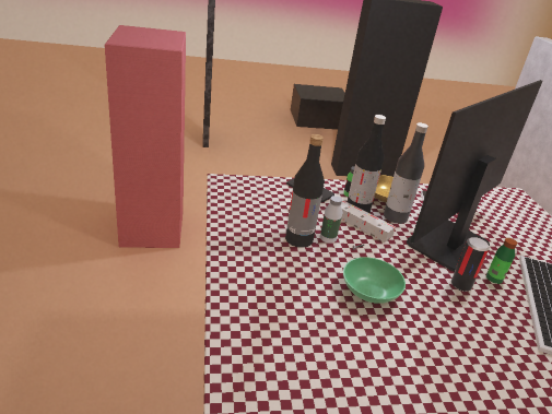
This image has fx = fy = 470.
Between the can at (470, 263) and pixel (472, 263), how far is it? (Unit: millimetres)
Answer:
5 mm
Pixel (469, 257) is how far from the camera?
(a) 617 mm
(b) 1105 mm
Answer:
b
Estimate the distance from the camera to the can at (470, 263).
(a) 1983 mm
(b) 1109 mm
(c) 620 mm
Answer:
b
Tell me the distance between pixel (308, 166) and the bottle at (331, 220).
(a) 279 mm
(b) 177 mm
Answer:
b
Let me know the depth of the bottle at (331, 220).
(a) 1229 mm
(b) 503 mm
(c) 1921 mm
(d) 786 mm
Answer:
a
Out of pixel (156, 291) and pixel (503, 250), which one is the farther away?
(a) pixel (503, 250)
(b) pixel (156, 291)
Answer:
b
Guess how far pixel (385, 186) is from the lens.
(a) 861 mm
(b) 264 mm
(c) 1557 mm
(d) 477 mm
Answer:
c
